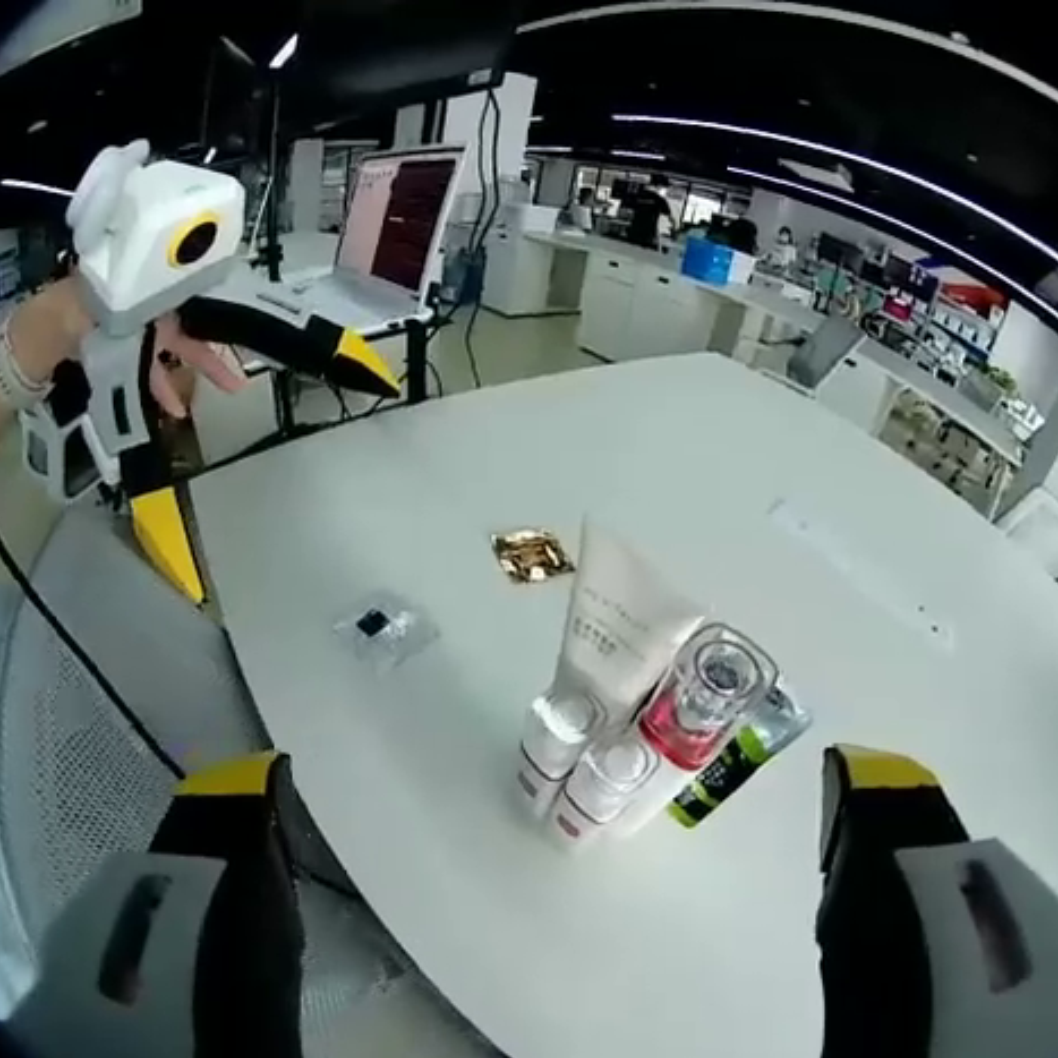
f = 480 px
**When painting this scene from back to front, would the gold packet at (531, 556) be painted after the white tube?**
No

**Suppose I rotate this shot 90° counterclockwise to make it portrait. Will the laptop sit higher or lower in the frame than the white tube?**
Lower

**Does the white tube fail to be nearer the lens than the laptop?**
No

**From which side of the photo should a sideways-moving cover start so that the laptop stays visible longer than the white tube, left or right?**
Right

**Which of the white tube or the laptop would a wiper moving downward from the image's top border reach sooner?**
The laptop

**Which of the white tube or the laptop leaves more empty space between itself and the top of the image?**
The white tube

